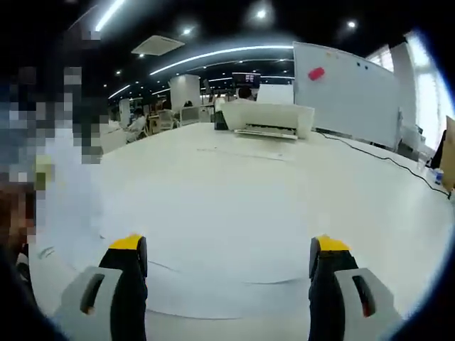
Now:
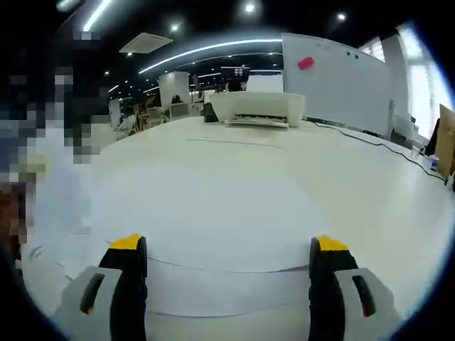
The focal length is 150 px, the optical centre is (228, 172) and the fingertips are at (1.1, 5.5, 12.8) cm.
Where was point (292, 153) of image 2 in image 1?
[299, 168]
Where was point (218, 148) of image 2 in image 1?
[227, 161]
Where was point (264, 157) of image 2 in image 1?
[271, 172]
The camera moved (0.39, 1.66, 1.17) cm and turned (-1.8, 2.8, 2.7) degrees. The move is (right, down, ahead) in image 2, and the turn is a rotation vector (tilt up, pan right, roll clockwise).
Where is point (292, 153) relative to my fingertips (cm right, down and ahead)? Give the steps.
In image 1: (299, 168)
Lens distortion: small
Without the rotation = (299, 168) rotated by (1.8, -2.8, -2.7) degrees = (290, 160)
Disparity in y = 160 - 153 = 7 px, too small to triangulate
Depth by eye ≈ 31.0 cm
Right of the camera ≈ 14.3 cm
Down from the camera ≈ -4.3 cm
Offset = (right, down, depth) - fingertips = (14.3, -4.3, 31.0) - (1.1, 5.5, 12.8) = (13.2, -9.8, 18.2) cm
Is that point where the fingertips would close? no
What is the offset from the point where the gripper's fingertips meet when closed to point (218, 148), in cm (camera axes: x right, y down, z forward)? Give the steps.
In image 1: (227, 161)
Lens distortion: small
Without the rotation = (227, 161) rotated by (1.8, -2.8, -2.7) degrees = (219, 156)
Disparity in y = 156 - 148 = 8 px, too small to triangulate
Depth by eye ≈ 35.1 cm
Right of the camera = (x - centre x) × depth / focal length = (218 - 228) × 35.1 / 150 = -2.3 cm
Down from the camera = (y - centre y) × depth / focal length = (148 - 172) × 35.1 / 150 = -5.6 cm
Offset = (right, down, depth) - fingertips = (-2.3, -5.6, 35.1) - (1.1, 5.5, 12.8) = (-3.4, -11.1, 22.3) cm
Is that point where the fingertips would close? no
